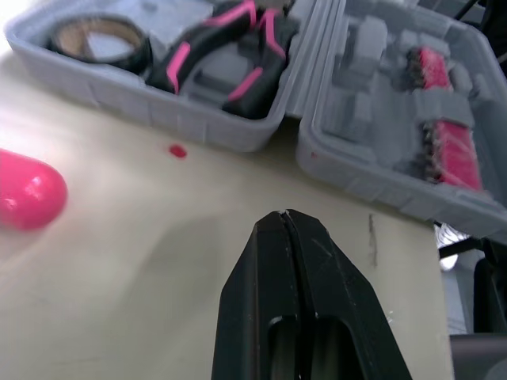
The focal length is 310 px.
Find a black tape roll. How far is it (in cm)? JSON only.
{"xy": [69, 36], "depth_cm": 14.3}
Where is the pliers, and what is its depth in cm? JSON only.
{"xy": [233, 19], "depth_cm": 17.4}
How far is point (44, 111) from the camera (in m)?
0.125
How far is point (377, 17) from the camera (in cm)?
23.8
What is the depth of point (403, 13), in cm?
24.1
